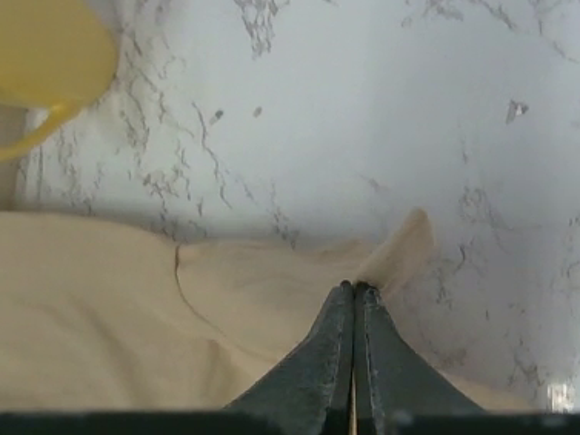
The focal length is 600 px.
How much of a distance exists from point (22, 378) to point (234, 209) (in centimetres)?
16.1

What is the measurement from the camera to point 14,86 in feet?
1.082

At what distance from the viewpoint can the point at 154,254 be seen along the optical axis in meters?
0.346

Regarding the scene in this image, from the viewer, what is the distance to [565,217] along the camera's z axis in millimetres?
284

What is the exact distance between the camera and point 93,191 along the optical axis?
1.275 ft

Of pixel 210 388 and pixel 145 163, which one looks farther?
pixel 145 163

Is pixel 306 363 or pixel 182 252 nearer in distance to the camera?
pixel 306 363

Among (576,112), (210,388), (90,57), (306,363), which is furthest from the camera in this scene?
(90,57)

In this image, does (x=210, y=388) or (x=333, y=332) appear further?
(x=210, y=388)

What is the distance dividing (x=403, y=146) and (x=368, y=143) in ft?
0.065

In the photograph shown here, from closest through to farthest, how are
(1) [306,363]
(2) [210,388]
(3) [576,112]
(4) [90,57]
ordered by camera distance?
(1) [306,363] < (3) [576,112] < (2) [210,388] < (4) [90,57]

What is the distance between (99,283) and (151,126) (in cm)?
9.8

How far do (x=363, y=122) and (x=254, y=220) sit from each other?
0.272ft

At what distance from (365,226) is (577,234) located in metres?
0.108

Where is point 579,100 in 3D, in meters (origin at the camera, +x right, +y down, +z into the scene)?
(0.145, -0.059, 0.287)

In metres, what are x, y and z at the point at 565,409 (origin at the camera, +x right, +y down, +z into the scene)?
(0.133, 0.094, 0.277)

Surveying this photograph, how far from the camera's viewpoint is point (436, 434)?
3.3cm

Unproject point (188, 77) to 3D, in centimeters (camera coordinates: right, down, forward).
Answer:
(-6.0, -8.4, 37.1)

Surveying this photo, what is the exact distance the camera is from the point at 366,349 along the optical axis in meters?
0.104

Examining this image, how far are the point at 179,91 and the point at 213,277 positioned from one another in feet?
0.391

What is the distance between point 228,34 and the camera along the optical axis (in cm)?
36.4

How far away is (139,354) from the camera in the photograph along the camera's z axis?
0.347 metres

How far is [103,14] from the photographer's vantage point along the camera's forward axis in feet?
1.307
